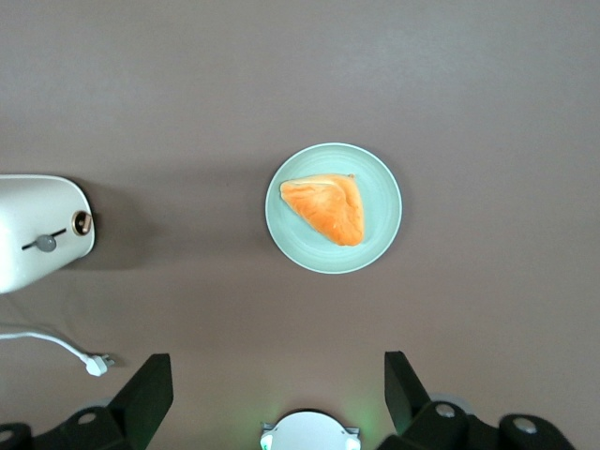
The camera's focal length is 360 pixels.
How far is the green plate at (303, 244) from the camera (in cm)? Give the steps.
Physical size ≈ 20.1 cm
Edges: (265, 208), (401, 208)
Size in pixels = 401 - 265 = 136 px
Depth = focal length * physical size / size in pixels = 360 * 20.1 / 136 = 53.2 cm
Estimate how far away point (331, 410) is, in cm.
67.1
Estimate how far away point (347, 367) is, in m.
0.639
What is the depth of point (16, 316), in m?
0.662
